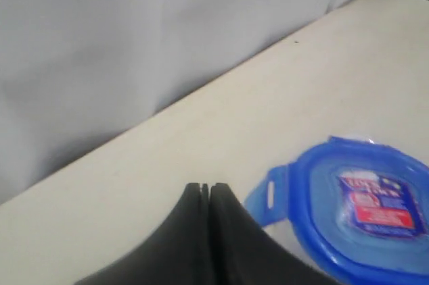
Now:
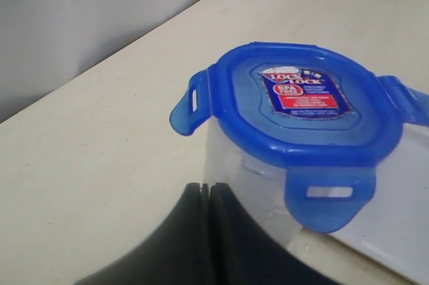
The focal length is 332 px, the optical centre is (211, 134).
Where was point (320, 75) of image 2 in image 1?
[399, 187]
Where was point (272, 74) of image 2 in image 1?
[350, 179]
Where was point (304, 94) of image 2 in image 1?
[381, 207]
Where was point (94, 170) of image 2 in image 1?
[159, 209]
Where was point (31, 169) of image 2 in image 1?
[105, 200]
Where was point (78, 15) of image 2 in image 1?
[162, 61]
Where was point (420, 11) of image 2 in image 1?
out of view
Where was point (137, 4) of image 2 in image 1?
[214, 50]
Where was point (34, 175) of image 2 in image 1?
[107, 207]
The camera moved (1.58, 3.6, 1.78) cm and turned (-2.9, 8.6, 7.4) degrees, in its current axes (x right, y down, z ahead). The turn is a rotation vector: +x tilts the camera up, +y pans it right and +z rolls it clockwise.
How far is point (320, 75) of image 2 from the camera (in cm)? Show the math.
In image 1: (399, 187)
Lens distortion: small
Without the rotation = (399, 187) rotated by (2.9, -8.6, -7.4) degrees = (341, 147)
Disparity in y = 147 - 75 = 72 px
Pixels from centre = 147 - 134 = 13 px
Depth = (focal length · move down - pixels from centre · move ahead) / disparity = (332 · 3.6 - 13 · 1.78) / 72 = (1195.2 - 23.14) / 72 = 1172.06 / 72 = 16.3 cm
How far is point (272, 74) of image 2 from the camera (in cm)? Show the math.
In image 1: (350, 179)
Lens distortion: small
Without the rotation = (350, 179) rotated by (2.9, -8.6, -7.4) degrees = (297, 146)
Disparity in y = 146 - 74 = 72 px
Pixels from centre = 146 - 134 = 12 px
Depth = (focal length · move down - pixels from centre · move ahead) / disparity = (332 · 3.6 - 12 · 1.78) / 72 = (1195.2 - 21.36) / 72 = 1173.84 / 72 = 16.3 cm
